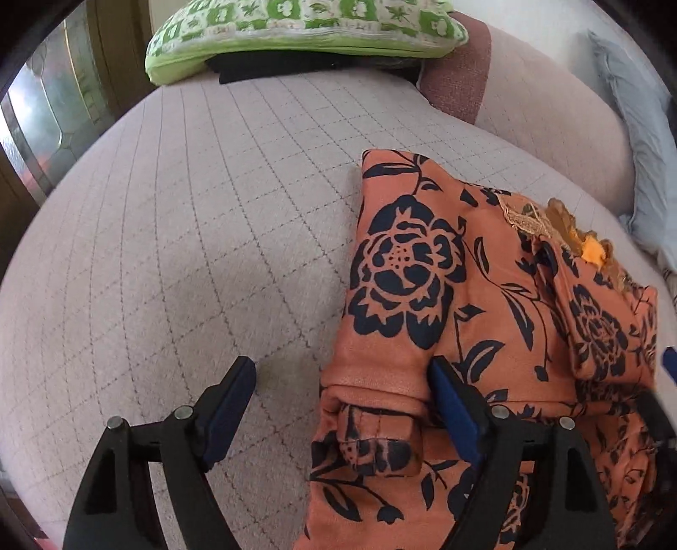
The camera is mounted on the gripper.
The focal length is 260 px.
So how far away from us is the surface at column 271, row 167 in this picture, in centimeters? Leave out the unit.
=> 17.2
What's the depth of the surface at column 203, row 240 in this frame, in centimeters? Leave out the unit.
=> 13.9
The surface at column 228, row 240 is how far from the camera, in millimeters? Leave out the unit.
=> 142
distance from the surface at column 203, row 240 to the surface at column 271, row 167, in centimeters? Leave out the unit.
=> 7.5
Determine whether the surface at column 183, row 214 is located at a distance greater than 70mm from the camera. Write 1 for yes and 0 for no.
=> 1
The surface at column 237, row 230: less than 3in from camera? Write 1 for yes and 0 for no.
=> 0
